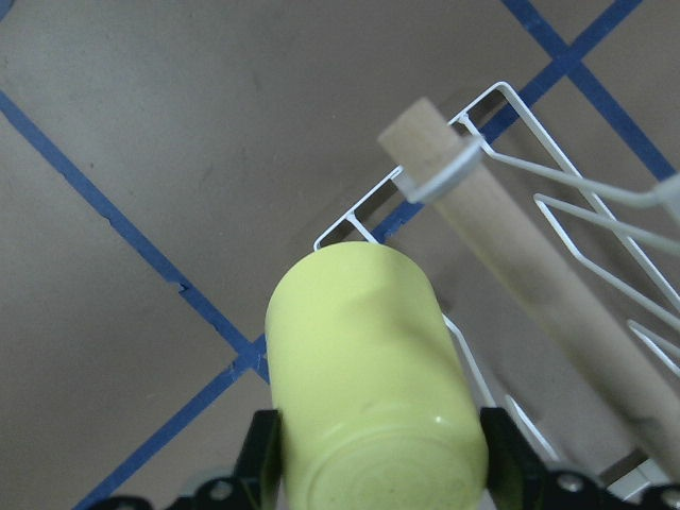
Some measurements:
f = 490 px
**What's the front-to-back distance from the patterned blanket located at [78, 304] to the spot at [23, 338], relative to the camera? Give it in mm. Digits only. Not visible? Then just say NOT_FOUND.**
NOT_FOUND

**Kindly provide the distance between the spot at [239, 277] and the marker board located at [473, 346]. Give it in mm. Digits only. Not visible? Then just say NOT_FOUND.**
NOT_FOUND

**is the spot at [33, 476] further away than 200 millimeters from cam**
Yes

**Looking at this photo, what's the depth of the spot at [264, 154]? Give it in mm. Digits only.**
275

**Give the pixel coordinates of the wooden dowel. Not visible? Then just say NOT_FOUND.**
[510, 256]

